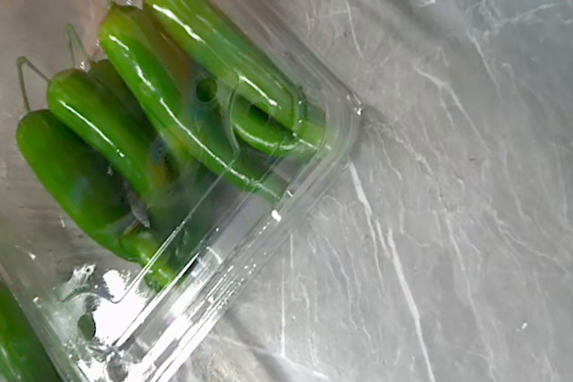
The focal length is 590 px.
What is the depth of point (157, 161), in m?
0.237
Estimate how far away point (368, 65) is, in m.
0.253
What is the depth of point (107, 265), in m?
0.262
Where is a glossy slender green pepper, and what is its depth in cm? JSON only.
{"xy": [157, 70], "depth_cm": 23.2}
